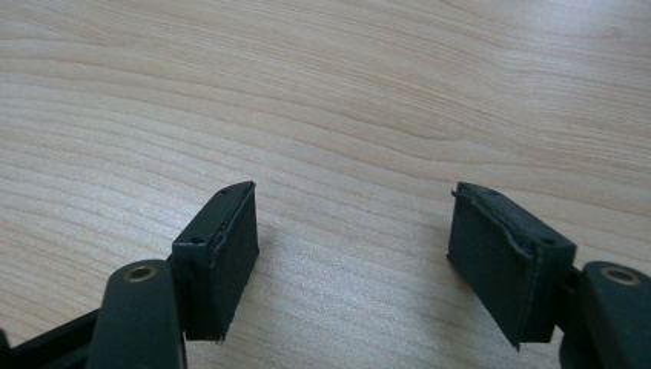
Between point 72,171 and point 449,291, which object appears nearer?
point 449,291

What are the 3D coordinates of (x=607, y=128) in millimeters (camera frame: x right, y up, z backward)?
(111, 22, -131)

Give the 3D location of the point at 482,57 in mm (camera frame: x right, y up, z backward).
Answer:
(72, 58, -151)

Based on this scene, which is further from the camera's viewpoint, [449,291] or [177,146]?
[177,146]

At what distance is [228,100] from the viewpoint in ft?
0.46

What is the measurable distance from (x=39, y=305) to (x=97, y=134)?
0.210ft

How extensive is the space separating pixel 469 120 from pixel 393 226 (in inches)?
2.25

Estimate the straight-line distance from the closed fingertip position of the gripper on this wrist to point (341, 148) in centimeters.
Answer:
2.4

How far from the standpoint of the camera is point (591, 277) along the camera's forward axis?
59 mm

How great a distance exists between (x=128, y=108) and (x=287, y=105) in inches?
2.60

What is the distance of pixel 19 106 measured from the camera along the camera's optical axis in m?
0.14

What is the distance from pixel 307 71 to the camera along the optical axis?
0.15 metres

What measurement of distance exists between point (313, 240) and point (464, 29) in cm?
12.9

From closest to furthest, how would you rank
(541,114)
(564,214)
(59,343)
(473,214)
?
(59,343)
(473,214)
(564,214)
(541,114)

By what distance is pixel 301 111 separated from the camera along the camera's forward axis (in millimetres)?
136

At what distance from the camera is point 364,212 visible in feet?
0.37

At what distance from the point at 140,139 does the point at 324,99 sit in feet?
0.24

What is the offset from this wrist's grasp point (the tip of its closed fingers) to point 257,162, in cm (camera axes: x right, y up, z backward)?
(-3.4, 1.5, -1.1)

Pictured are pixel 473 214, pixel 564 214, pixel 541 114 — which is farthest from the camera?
pixel 541 114

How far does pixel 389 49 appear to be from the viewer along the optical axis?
15.4 cm

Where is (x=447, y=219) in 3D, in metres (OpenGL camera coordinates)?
(0.041, -0.012, -0.112)

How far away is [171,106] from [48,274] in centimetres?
7.3

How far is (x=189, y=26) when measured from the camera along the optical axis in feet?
0.54

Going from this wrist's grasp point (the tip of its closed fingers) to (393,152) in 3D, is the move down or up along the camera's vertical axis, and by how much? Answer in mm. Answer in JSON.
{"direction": "up", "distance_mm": 18}

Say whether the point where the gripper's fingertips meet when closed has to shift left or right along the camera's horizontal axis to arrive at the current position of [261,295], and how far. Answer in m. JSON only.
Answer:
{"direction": "left", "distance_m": 0.028}

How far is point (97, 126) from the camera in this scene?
0.13 meters

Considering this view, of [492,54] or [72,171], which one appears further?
[492,54]
